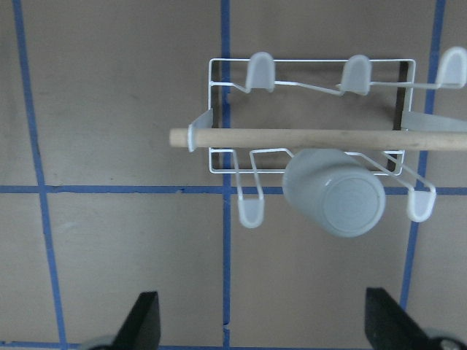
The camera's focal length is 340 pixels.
How much should the hand move in the plane perpendicular to the gripper's axis to point right at the cup? (Unit: m) Round it. Use signs: + is right and down.
=> [0.06, -0.04]
Along the direction of approach, how far does the cup lie ahead of the tips? (Unit: m) Round it.
=> 0.11
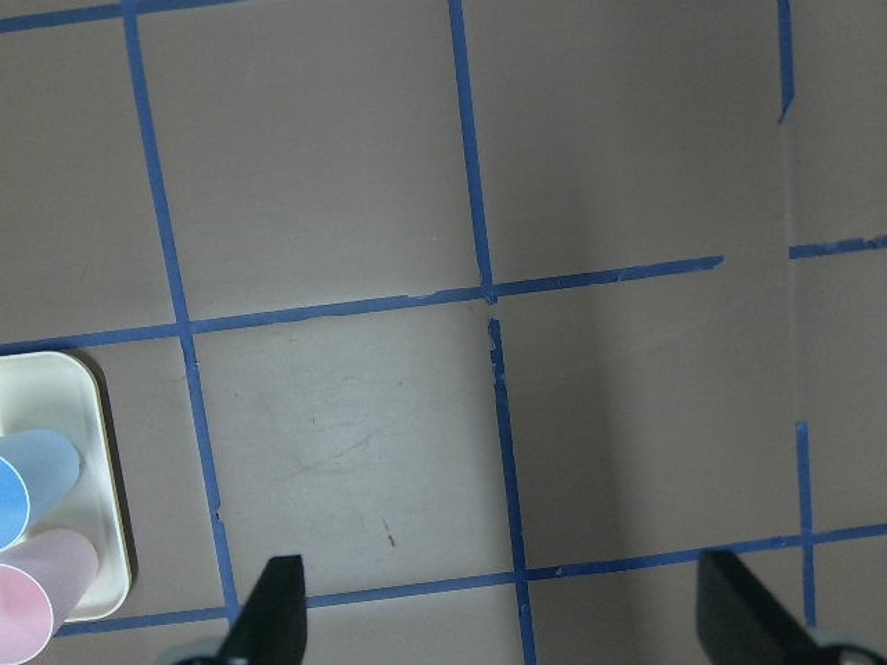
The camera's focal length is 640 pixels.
How much should the hand move in the plane perpendicular to the gripper's axis to point right at the cup at (x=47, y=571)? (Unit: m) Round it. Positive means right and down.
=> [-0.31, 0.15]
Along the direction of approach, how far does the cup at (x=47, y=571) lie ahead of the tips? (Unit: m) Round it.
=> 0.29
